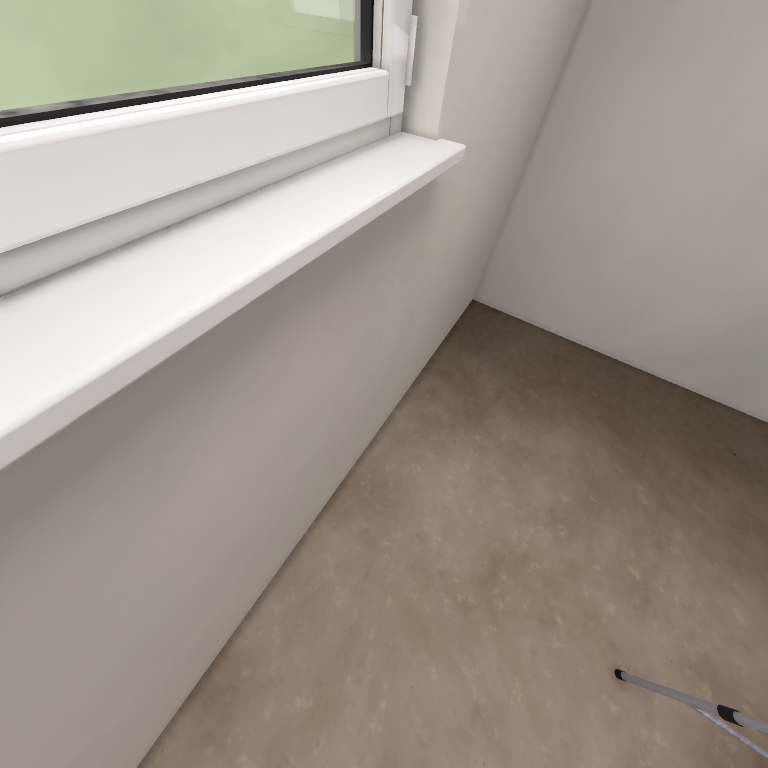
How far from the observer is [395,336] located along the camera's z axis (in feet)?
3.268

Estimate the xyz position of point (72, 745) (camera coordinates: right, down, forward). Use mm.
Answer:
(-562, 652, 512)

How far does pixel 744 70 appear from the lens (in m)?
1.008

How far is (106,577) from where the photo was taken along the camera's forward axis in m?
0.397

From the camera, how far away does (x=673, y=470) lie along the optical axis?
1.479 metres

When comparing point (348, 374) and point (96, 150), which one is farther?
point (348, 374)

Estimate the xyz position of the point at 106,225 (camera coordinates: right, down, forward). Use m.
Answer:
(-0.283, -0.162, 0.290)

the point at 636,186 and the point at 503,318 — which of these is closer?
the point at 636,186

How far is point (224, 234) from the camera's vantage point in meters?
0.338

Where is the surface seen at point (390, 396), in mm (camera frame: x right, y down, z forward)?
(31, 60, 1368)

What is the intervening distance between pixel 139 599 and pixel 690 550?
6.478ft

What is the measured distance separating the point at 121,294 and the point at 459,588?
1.355 m

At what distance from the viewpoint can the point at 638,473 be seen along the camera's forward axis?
1.457 metres

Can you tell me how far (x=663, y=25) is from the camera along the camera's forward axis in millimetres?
1032

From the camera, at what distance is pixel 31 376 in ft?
0.688

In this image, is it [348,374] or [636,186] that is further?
[636,186]

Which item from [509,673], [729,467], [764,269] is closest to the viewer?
[509,673]

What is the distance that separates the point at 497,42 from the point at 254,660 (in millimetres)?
1868

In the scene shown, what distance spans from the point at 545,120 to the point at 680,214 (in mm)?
768

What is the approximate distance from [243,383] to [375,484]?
102.4cm

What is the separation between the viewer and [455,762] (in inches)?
34.28

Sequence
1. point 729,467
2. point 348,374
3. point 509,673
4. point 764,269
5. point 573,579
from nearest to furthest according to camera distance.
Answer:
point 348,374, point 509,673, point 573,579, point 764,269, point 729,467

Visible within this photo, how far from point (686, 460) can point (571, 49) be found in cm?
200.8
